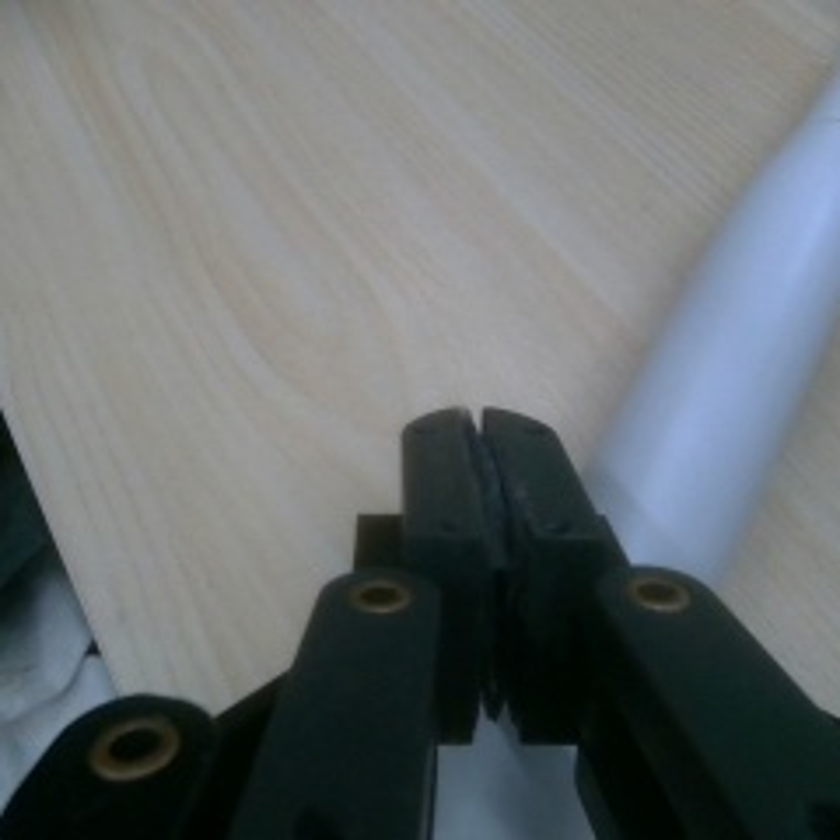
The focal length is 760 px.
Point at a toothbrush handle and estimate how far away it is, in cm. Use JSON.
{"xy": [764, 316], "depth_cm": 13.5}
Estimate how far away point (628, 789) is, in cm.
6.3
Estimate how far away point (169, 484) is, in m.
0.143
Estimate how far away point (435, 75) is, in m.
0.179
